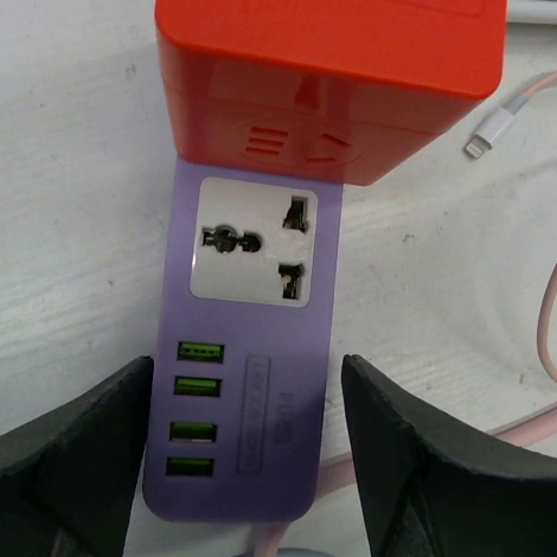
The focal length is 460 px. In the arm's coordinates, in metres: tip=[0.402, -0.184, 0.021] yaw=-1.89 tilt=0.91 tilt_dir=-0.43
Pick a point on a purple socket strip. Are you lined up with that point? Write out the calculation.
Purple socket strip: pixel (256, 474)
Spot straight below the gripper: (250, 364)
Gap right in the image ≈ 0.000 m
Gap up in the image ≈ -0.028 m
Image right, in the arm's axes = (cos(yaw), sin(yaw)) = (cos(-1.89), sin(-1.89)) = (-0.314, -0.949)
Image up, in the arm's axes = (-sin(yaw), cos(yaw)) = (0.949, -0.314)
Move = gap right × image right + gap up × image up = 0.000 × (-0.314, -0.949) + (-0.028) × (0.949, -0.314) = (-0.027, 0.009) m
New position = tip + move = (0.402, -0.184) + (-0.027, 0.009) = (0.375, -0.175) m
Distance to move = √((-0.027)² + 0.009²) = 0.028 m
Lined up (within 0.02 m)? 0.028 ≥ 0.02, so no
